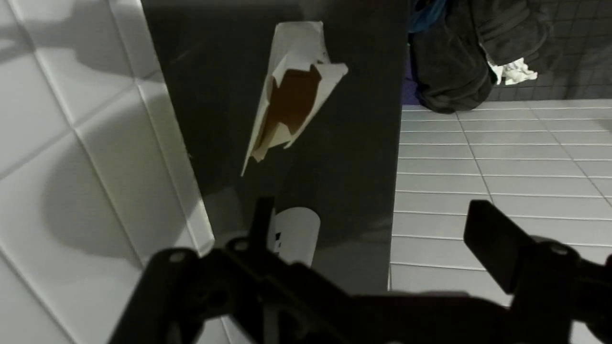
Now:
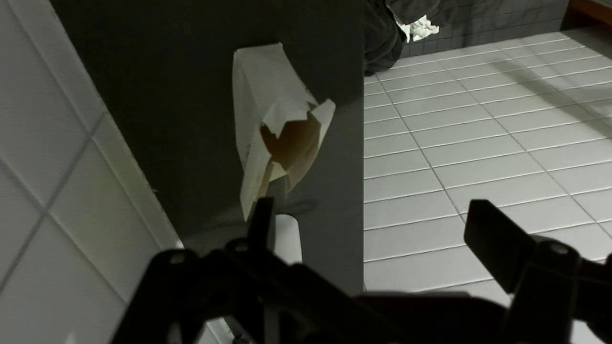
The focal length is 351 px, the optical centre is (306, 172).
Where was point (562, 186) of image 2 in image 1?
out of view
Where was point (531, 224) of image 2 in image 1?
hidden
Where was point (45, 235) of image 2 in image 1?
[66, 148]
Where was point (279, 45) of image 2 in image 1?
[319, 23]
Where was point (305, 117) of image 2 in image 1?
[307, 69]
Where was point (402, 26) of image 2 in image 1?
[494, 67]
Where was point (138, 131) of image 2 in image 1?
[183, 93]
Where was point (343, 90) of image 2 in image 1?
[380, 78]
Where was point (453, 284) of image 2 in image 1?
hidden
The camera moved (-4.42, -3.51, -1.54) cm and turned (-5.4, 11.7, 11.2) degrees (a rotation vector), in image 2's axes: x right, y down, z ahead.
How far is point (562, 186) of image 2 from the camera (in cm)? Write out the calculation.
Match in image 1: out of view, so can't triangulate
Depth ≈ 73.6 cm
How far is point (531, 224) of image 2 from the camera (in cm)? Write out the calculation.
Match in image 1: hidden, so can't triangulate
Depth ≈ 68.0 cm
